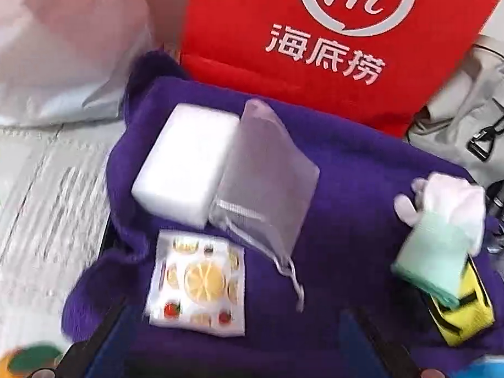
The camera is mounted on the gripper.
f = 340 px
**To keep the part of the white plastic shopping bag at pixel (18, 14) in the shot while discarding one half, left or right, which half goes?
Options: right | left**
right

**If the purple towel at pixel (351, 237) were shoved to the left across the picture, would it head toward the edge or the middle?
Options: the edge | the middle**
the middle

